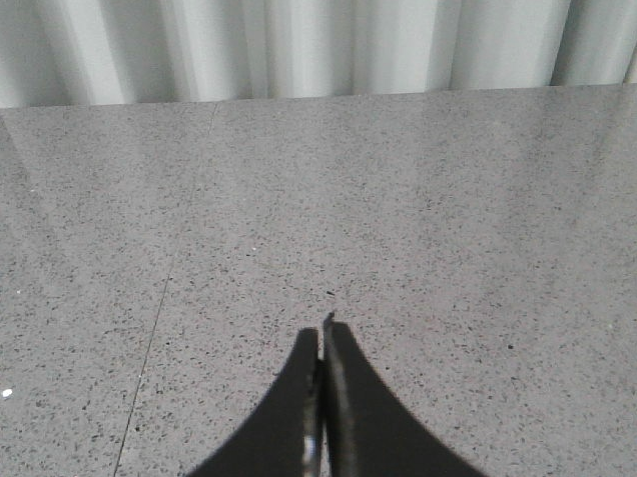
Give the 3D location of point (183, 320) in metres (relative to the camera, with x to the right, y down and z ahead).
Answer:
(-0.095, 0.058, 0.349)

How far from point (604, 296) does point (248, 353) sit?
0.26 meters

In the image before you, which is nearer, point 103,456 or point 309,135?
point 103,456

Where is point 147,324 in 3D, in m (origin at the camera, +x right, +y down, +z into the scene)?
(-0.119, 0.060, 0.347)

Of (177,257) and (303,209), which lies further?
(303,209)

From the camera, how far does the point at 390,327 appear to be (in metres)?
0.34

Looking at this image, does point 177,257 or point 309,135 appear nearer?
point 177,257

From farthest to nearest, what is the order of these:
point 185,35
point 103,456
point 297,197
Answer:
point 185,35 > point 297,197 > point 103,456

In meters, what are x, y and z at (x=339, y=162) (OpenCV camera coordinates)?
(0.022, -0.080, 0.515)

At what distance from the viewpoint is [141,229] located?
0.43m

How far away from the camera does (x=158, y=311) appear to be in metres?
0.36

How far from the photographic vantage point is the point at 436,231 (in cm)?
42.4

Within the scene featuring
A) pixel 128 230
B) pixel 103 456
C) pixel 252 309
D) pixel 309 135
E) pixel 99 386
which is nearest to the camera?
pixel 103 456

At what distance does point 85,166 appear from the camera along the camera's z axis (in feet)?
1.69

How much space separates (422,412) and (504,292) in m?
0.12

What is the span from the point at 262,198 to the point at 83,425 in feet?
0.80

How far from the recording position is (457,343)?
1.087 feet

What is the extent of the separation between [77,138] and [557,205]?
20.14 inches

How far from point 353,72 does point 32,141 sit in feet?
1.30

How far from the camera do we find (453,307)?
0.36 metres

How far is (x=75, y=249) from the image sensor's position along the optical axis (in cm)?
41.0

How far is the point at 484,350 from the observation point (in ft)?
1.07

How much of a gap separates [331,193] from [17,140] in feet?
1.22
